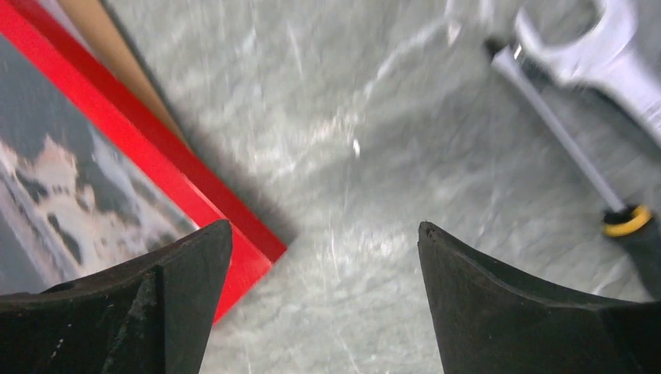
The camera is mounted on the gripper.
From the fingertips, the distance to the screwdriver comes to 13.2 centimetres.
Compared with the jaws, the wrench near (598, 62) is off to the right.
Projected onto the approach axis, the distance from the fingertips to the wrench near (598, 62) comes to 4.9 centimetres.
